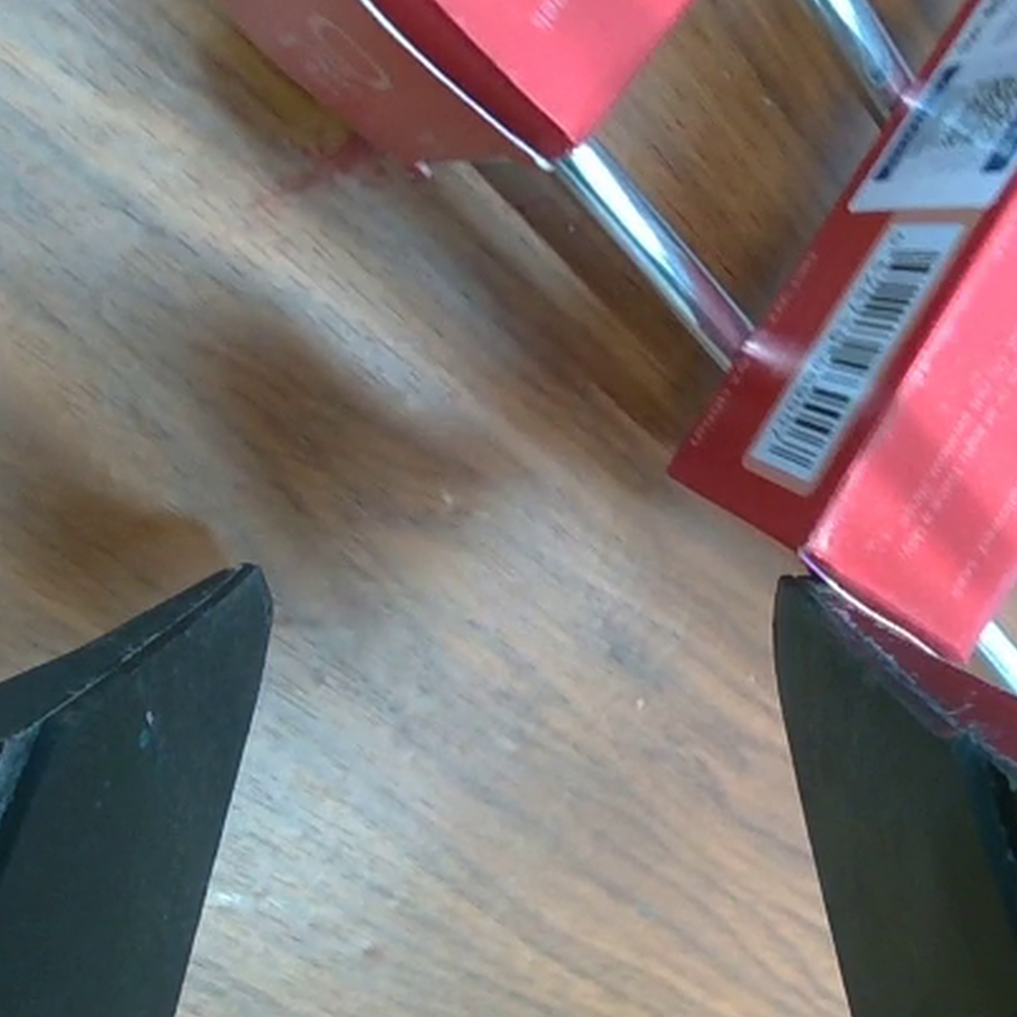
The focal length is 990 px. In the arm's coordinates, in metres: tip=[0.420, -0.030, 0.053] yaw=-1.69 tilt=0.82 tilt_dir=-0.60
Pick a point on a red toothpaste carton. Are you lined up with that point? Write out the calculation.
Red toothpaste carton: pixel (1005, 268)
Going straight down, the gripper lands at: (431, 544)
Error right in the picture ≈ 0.059 m
Error up in the picture ≈ 0.049 m
Picture right, in the arm's axes = (cos(yaw), sin(yaw)) = (cos(-1.69), sin(-1.69)) = (-0.119, -0.993)
Picture up, in the arm's axes = (-sin(yaw), cos(yaw)) = (0.993, -0.119)
Move = error right × picture right + error up × picture up = 0.059 × (-0.119, -0.993) + 0.049 × (0.993, -0.119) = (0.042, -0.064) m
New position = tip + move = (0.420, -0.030) + (0.042, -0.064) = (0.462, -0.094) m
Distance to move = √(0.042² + (-0.064)²) = 0.077 m
Lined up (within 0.02 m)? 0.077 ≥ 0.02, so no
